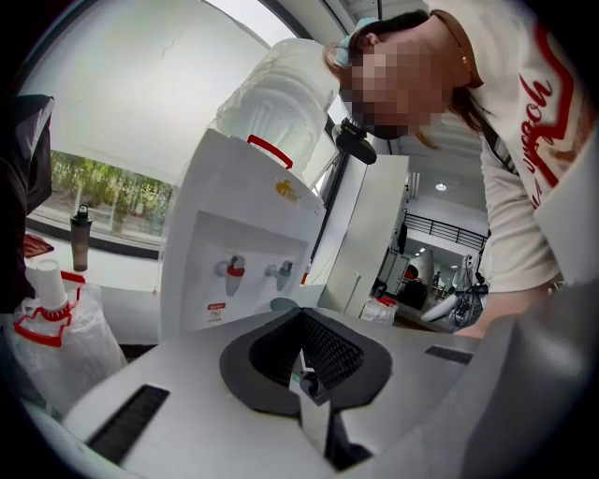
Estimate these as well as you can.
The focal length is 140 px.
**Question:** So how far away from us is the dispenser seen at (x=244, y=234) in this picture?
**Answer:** The dispenser seen at (x=244, y=234) sits about 0.200 m away.

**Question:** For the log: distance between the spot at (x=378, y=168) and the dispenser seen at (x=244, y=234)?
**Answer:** I get 1.536 m.

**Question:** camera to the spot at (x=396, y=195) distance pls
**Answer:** The spot at (x=396, y=195) sits about 1.097 m away.

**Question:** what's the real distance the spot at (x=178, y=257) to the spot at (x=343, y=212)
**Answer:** About 1.433 m, straight-line.

